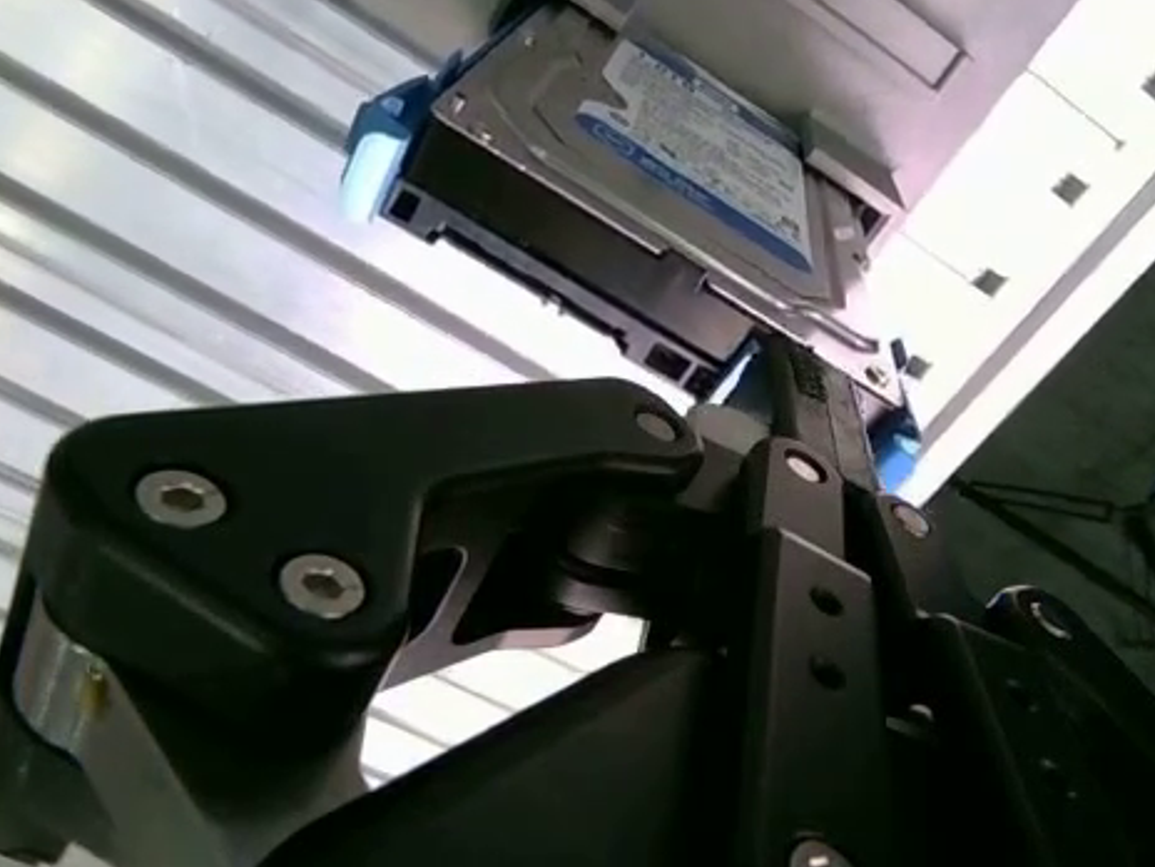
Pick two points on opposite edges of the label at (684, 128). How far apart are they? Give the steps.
Real size ~ 5.7 cm
Edge pixels: (605, 78), (808, 208)
Size in the image = sqrt((808 - 605)**2 + (208 - 78)**2) = 241 px
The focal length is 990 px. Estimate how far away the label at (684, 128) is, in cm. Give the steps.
Depth = focal length * real size / size in the image = 990 * 5.7 / 241 = 23.4 cm
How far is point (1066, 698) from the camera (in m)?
0.11
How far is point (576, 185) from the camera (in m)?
0.17
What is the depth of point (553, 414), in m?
0.11
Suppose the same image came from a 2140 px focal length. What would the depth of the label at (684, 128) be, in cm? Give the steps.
Depth = focal length * real size / size in the image = 2140 * 5.7 / 241 = 50.6 cm
